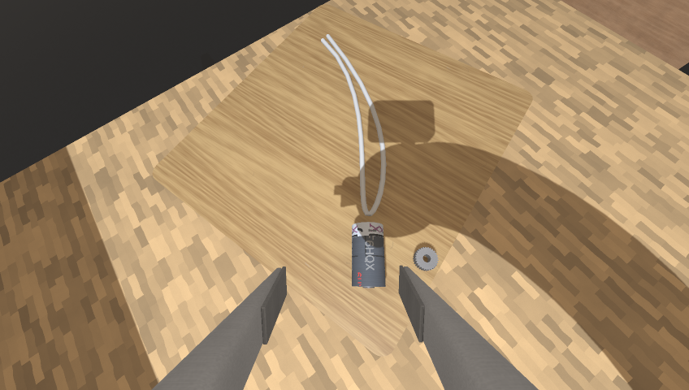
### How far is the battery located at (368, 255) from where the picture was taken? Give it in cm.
Around 23.8cm

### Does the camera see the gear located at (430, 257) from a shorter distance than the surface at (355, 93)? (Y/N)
Y

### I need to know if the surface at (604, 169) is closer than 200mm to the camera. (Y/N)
N

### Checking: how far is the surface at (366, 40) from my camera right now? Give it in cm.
Around 38.0cm

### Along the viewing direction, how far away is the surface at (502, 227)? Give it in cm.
Around 27.4cm

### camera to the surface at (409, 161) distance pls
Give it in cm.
Around 30.7cm

